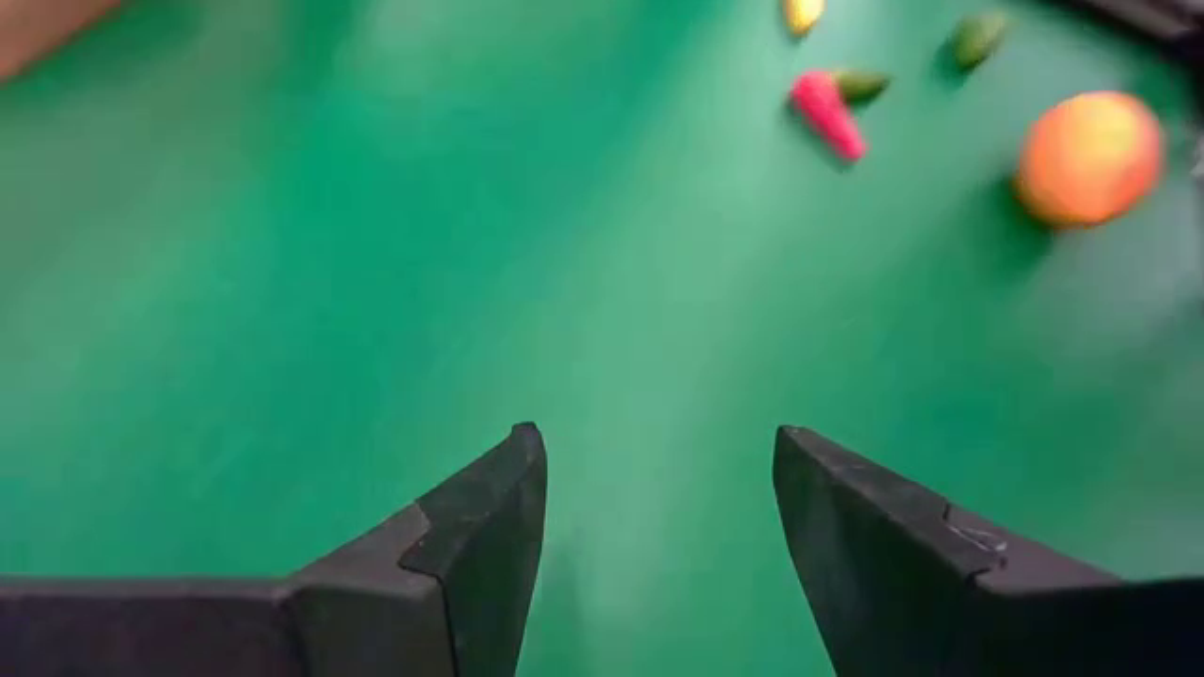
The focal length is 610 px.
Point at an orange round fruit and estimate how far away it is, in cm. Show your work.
Location: (1088, 170)
Endpoints: (1089, 93), (1089, 226)
Size in the image = 226 − 93 = 133 px
Real size ≈ 7.0 cm
Distance from the camera = focal length × real size ÷ size in the image = 610 × 7.0 ÷ 133 = 32.1 cm
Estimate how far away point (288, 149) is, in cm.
24.6
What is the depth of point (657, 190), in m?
0.281
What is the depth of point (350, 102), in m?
0.264
